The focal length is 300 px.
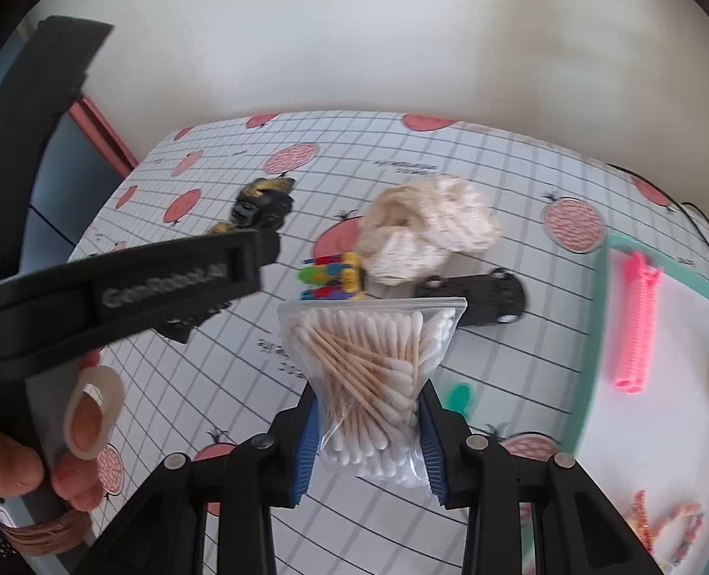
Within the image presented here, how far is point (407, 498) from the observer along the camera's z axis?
0.15m

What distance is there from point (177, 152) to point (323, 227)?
450 millimetres

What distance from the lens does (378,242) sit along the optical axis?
20.6cm

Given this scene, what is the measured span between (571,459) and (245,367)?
219 mm

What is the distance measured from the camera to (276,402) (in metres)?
0.20

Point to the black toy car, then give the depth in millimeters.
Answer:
(477, 297), 180 millimeters

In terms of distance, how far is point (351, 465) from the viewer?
10.6cm

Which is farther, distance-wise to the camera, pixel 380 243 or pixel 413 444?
pixel 380 243

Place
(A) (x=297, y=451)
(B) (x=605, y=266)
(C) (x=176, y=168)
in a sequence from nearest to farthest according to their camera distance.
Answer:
(A) (x=297, y=451) < (B) (x=605, y=266) < (C) (x=176, y=168)

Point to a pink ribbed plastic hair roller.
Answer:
[635, 324]

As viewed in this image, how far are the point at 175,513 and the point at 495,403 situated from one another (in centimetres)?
18.3

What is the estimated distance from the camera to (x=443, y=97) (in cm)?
34.6

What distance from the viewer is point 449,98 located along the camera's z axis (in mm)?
342

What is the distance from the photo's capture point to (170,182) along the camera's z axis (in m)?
0.42

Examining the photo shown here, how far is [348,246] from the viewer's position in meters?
0.26

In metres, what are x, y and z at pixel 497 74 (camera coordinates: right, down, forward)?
(0.177, -0.276, 0.275)

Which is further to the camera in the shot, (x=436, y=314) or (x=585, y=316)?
(x=585, y=316)

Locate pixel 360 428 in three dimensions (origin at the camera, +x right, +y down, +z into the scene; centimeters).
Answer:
(0.2, 5.3, 10.4)

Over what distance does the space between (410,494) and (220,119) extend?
75.5 centimetres

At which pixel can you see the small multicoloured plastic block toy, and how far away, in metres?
(334,278), 0.205 metres
